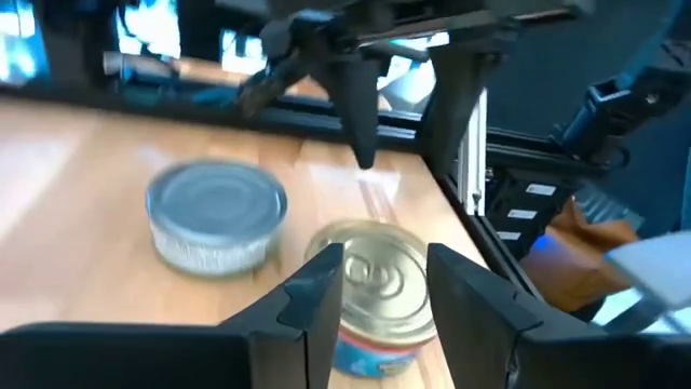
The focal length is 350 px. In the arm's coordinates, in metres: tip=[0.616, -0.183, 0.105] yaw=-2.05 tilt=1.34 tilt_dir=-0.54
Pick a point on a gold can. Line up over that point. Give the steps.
Gold can: pixel (379, 286)
Spot straight below the gripper: below the picture
Offset right in the picture ≈ 0.021 m
Offset up in the picture ≈ 0.047 m
Picture right, in the arm's axes = (cos(yaw), sin(yaw)) = (cos(-2.05), sin(-2.05)) = (-0.461, -0.887)
Picture up, in the arm's axes = (-sin(yaw), cos(yaw)) = (0.887, -0.461)
Move = offset right × picture right + offset up × picture up = 0.021 × (-0.461, -0.887) + 0.047 × (0.887, -0.461) = (0.032, -0.040) m
New position = tip + move = (0.616, -0.183) + (0.032, -0.040) = (0.648, -0.223) m
Distance to move = √(0.032² + (-0.040)²) = 0.051 m
Already lined up (within 0.02 m)? 0.051 ≥ 0.02, so no
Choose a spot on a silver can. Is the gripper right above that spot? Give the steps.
Silver can: pixel (216, 211)
Spot straight below the gripper: below the picture
Offset right in the picture ≈ -0.077 m
Offset up in the picture ≈ 0.092 m
Picture right, in the arm's axes = (cos(yaw), sin(yaw)) = (cos(-2.05), sin(-2.05)) = (-0.461, -0.887)
Picture up, in the arm's axes = (-sin(yaw), cos(yaw)) = (0.887, -0.461)
Move = offset right × picture right + offset up × picture up = -0.077 × (-0.461, -0.887) + 0.092 × (0.887, -0.461) = (0.117, 0.026) m
New position = tip + move = (0.616, -0.183) + (0.117, 0.026) = (0.733, -0.157) m
Distance to move = √(0.117² + 0.026²) = 0.120 m
Lined up (within 0.02 m)? 0.120 ≥ 0.02, so no
